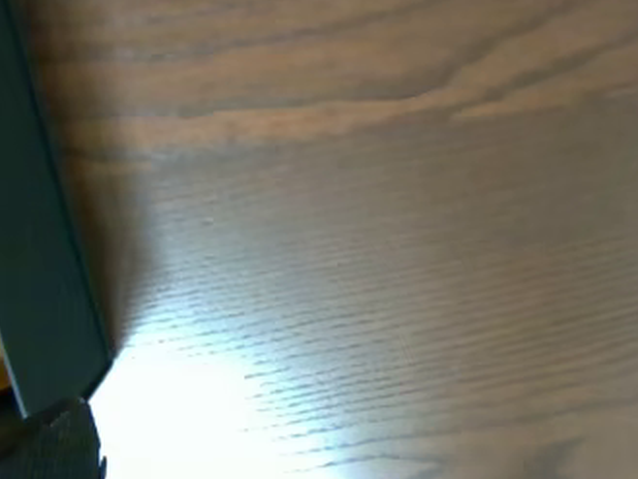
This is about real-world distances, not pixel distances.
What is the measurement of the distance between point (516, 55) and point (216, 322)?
0.631ft

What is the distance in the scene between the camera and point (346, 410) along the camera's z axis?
0.326m

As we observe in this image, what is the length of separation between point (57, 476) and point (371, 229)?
0.740 ft

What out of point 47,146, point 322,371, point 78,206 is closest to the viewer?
point 47,146

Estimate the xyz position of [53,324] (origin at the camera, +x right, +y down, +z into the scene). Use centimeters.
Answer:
(-9.8, 3.2, 25.0)

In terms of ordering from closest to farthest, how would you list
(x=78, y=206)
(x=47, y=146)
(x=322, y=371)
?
(x=47, y=146) < (x=78, y=206) < (x=322, y=371)

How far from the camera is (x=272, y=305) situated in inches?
12.28

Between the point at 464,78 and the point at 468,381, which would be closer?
the point at 464,78

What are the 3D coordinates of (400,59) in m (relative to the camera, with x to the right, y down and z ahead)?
(0.038, -0.083, 0.286)

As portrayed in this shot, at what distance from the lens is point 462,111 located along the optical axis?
0.292 meters

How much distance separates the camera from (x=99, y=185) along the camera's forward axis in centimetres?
29.6

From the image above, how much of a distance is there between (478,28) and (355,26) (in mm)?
57

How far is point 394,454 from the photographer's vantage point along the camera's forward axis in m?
0.333

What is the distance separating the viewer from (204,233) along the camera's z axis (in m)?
0.302

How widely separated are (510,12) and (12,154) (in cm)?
21.7

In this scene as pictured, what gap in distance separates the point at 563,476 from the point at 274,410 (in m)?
0.165

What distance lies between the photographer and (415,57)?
28.6 cm

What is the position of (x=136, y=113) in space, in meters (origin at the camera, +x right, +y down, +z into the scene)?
(-0.080, -0.056, 0.289)

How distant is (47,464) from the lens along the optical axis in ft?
0.288

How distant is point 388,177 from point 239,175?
70mm

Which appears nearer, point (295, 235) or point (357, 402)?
point (295, 235)

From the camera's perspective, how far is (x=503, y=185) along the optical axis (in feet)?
0.988
